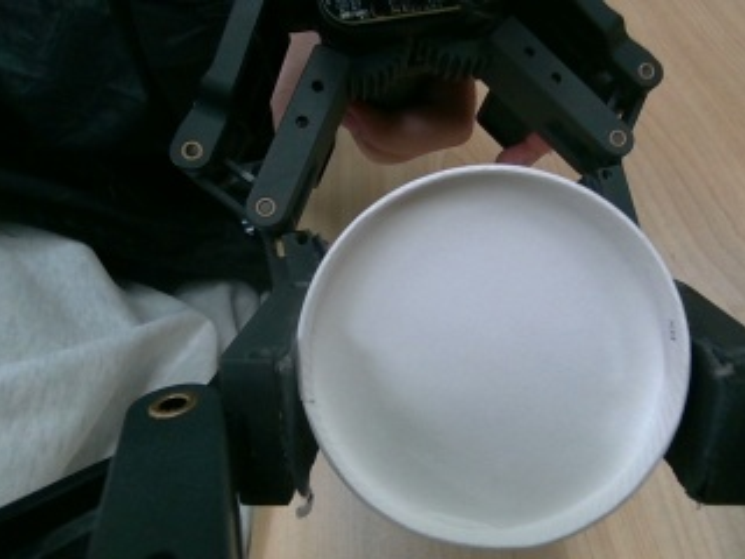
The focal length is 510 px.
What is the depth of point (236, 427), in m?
0.070
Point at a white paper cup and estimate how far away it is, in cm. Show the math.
Position in the image: (494, 329)
Edge pixels: (301, 356), (687, 356)
Apparent size = 687 - 301 = 386 px
Physical size ≈ 5.7 cm
Distance from the camera = focal length · physical size / apparent size = 510 · 5.7 / 386 = 7.5 cm
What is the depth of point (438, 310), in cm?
7.6
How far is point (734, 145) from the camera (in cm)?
26.9
